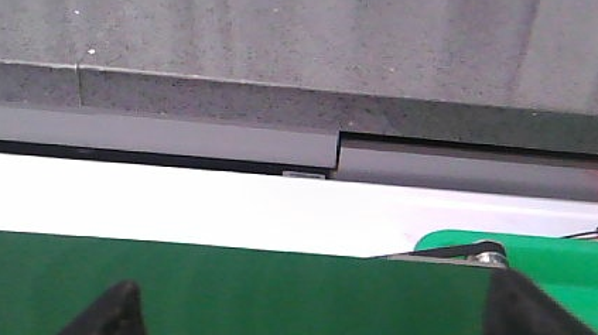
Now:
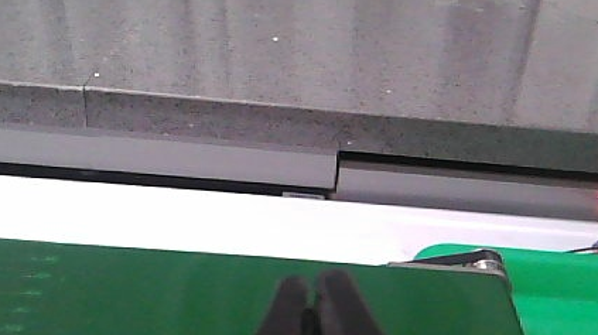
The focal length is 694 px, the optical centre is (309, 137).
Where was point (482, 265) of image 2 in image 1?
[485, 257]
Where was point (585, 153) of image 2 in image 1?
[592, 135]
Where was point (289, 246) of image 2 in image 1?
[289, 229]
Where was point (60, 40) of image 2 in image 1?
[53, 12]
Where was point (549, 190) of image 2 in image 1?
[553, 170]
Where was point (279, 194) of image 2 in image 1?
[278, 173]
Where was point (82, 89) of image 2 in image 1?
[76, 68]
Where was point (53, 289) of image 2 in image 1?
[49, 286]
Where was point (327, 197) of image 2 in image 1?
[327, 176]
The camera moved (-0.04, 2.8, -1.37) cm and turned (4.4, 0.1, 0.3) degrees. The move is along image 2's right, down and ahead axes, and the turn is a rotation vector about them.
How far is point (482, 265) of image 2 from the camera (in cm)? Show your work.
In image 1: (485, 257)
Lens distortion: small
Corrected for the turn = (485, 257) rotated by (-4.4, -0.1, -0.3) degrees = (487, 312)
Parallax in y = 312 - 265 = 47 px
Pixels from centre = 312 - 137 = 175 px
Depth = (focal length * move down - pixels from centre * move ahead) / parallax = (694 * 2.8 - 175 * (-1.37)) / 47 = (1943.2 - (-239.75)) / 47 = 2182.95 / 47 = 46.4 cm
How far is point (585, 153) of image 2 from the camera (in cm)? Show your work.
In image 1: (592, 135)
Lens distortion: small
Corrected for the turn = (592, 135) rotated by (-4.4, -0.1, -0.3) degrees = (591, 187)
Parallax in y = 187 - 153 = 34 px
Pixels from centre = 187 - 137 = 50 px
Depth = (focal length * move down - pixels from centre * move ahead) / parallax = (694 * 2.8 - 50 * (-1.37)) / 34 = (1943.2 - (-68.5)) / 34 = 2011.7 / 34 = 59.2 cm
